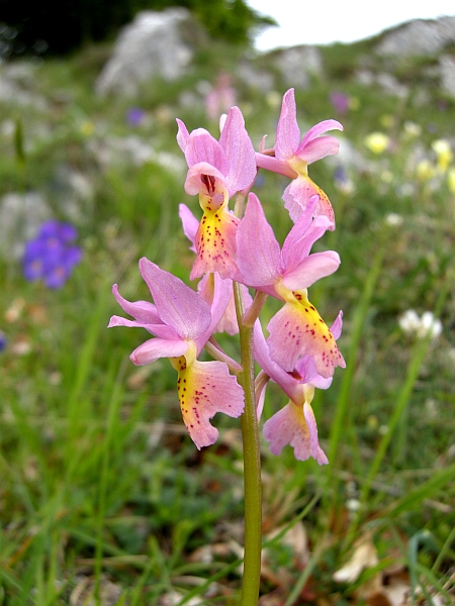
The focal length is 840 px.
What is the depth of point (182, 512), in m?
0.257
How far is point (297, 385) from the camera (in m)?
0.155
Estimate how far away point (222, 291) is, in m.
0.148
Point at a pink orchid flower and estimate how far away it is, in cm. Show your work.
Position in the image: (185, 346)
Endpoints: (145, 258), (217, 435)
Span in the image = √((217 − 145)² + (435 − 258)²) = 191 px
Actual span ≈ 3.2 cm
Distance from the camera = focal length × actual span ÷ span in the image = 840 × 3.2 ÷ 191 = 14.1 cm
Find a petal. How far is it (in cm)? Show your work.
Position in the image: (257, 247)
Endpoints: (251, 194), (261, 286)
Span in the image = √((261 − 251)² + (286 − 194)²) = 93 px
Actual span ≈ 1.5 cm
Distance from the camera = focal length × actual span ÷ span in the image = 840 × 1.5 ÷ 93 = 13.5 cm
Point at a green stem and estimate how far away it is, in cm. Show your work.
Position in the image: (249, 462)
Endpoints: (240, 286), (255, 604)
Span in the image = √((255 − 240)² + (604 − 286)²) = 318 px
Actual span ≈ 5.5 cm
Distance from the camera = focal length × actual span ÷ span in the image = 840 × 5.5 ÷ 318 = 14.5 cm
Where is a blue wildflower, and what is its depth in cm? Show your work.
Position in the image: (52, 254)
Endpoints: (40, 279), (66, 223)
Span in the image = √((66 − 40)² + (279 − 223)²) = 62 px
Actual span ≈ 3.3 cm
Distance from the camera = focal length × actual span ÷ span in the image = 840 × 3.3 ÷ 62 = 44.7 cm
